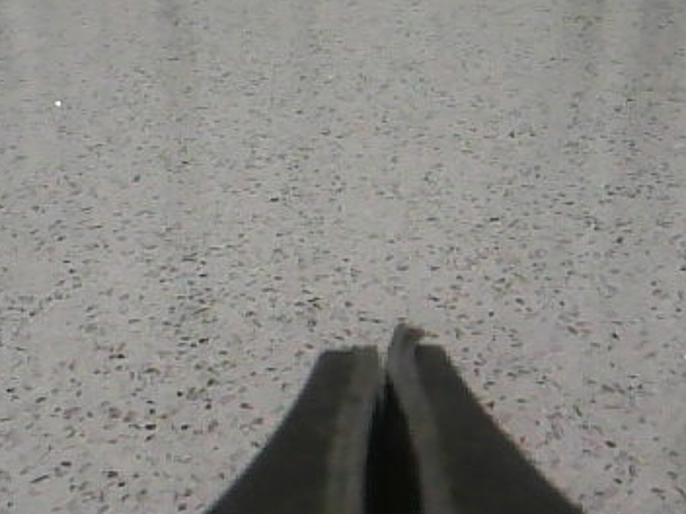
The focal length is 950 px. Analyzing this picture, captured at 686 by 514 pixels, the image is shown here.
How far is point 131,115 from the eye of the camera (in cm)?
35.4

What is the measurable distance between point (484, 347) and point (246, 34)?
24.2cm

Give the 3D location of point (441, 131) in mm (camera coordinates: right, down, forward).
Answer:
(34, -44, 331)

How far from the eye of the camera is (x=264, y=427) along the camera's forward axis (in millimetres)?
211

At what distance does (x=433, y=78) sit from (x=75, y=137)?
137 millimetres

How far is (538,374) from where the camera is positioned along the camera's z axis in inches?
8.69

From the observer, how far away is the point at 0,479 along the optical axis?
0.665 ft

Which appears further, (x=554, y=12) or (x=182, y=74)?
(x=554, y=12)

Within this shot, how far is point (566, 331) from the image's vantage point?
0.768 ft

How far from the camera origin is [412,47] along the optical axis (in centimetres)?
40.2

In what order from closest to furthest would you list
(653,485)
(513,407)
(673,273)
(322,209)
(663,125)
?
(653,485)
(513,407)
(673,273)
(322,209)
(663,125)

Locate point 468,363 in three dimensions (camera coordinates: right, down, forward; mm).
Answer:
(30, 25, 225)

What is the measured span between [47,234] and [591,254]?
0.514 feet

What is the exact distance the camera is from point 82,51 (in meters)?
0.414

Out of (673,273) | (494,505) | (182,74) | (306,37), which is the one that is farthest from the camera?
(306,37)

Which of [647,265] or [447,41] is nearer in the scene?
[647,265]

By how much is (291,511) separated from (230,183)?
232 millimetres

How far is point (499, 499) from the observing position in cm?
8.2

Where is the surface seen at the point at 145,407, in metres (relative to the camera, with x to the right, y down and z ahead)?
(-0.044, 0.033, 0.219)

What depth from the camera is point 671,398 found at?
212mm

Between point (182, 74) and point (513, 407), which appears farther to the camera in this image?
point (182, 74)

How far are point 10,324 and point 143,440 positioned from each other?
0.060 m

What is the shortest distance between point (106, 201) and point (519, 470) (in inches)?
9.18
